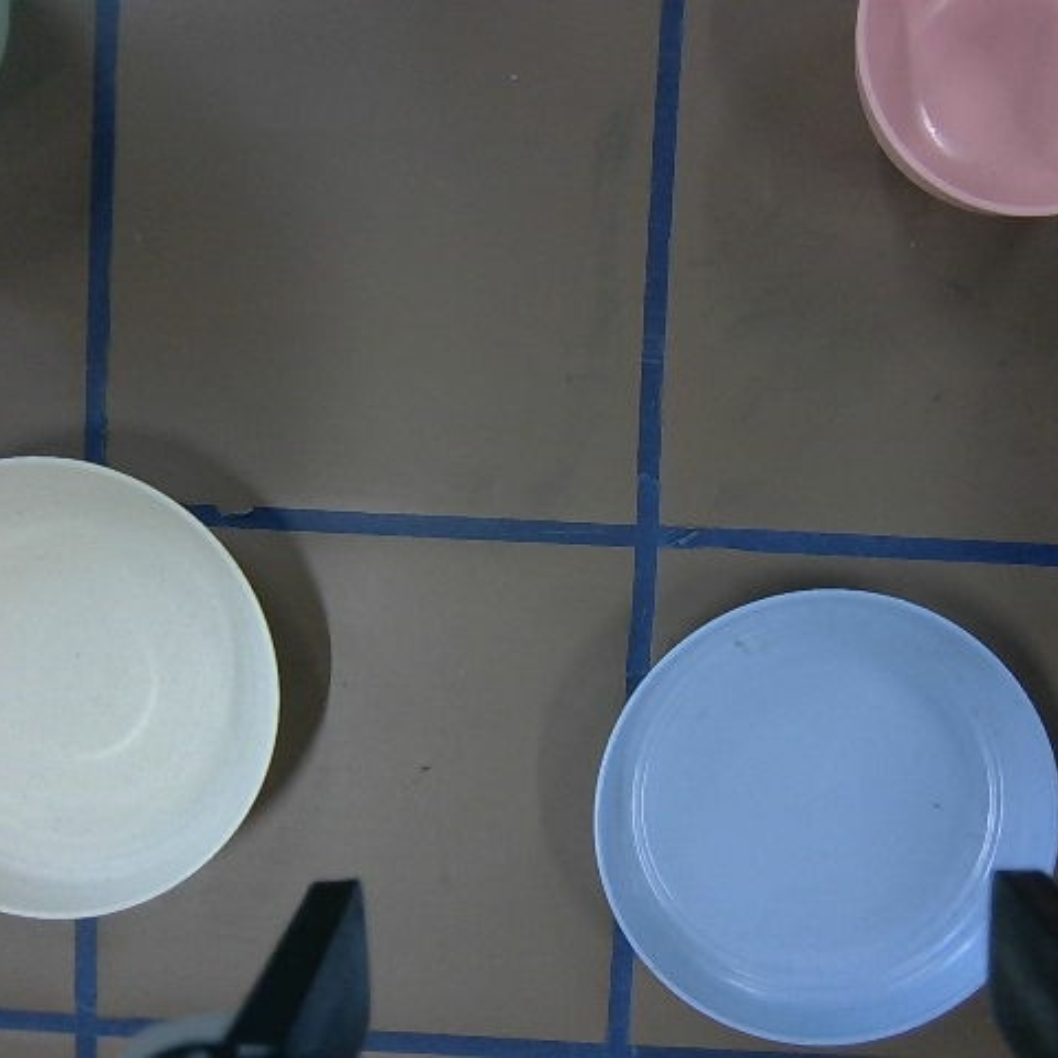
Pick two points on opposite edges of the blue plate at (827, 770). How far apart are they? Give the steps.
Real span ≈ 20.3 cm
Edge pixels: (702, 1011), (942, 617)
Span in the image = √((942 - 702)² + (1011 - 617)²) = 461 px
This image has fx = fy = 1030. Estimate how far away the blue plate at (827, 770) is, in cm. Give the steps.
Depth = focal length · real span / span in the image = 1030 · 20.3 / 461 = 45.4 cm
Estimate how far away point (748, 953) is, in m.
0.47
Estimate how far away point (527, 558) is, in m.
0.46
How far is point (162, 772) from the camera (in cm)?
46.2
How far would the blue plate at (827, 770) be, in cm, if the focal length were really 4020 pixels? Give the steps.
Depth = focal length · real span / span in the image = 4020 · 20.3 / 461 = 177.0 cm
